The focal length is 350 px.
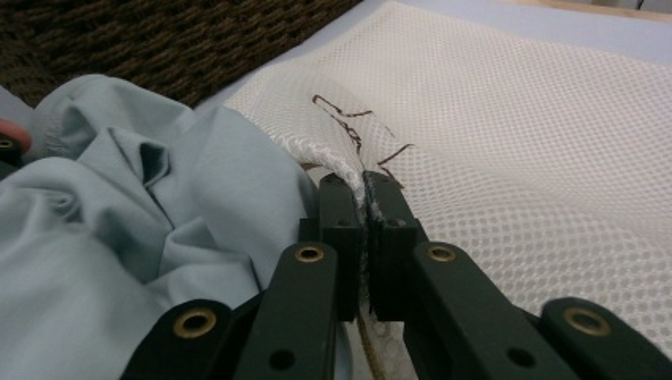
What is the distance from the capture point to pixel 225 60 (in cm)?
27.5

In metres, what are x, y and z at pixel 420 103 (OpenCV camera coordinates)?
(0.059, -0.060, 0.239)

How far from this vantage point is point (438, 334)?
6.3cm

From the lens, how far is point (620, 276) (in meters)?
0.116

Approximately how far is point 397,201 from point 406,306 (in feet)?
0.085

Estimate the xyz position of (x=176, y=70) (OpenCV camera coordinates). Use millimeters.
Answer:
(-115, -86, 248)

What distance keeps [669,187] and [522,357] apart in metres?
0.182

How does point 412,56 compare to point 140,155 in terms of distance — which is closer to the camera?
point 140,155

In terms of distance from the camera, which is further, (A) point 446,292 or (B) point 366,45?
(B) point 366,45

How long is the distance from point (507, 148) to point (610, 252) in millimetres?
92

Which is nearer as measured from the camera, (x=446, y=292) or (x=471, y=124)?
(x=446, y=292)

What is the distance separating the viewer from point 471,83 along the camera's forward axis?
246 mm

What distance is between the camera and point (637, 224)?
0.155 metres

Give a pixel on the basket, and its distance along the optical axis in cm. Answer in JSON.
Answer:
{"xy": [159, 40], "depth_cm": 23.2}

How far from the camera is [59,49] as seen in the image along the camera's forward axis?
0.193 m

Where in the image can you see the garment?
[119, 238]

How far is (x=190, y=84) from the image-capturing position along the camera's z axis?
0.855 feet

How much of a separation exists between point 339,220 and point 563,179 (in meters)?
0.155

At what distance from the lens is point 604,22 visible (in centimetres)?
28.9

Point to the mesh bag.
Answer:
(514, 159)
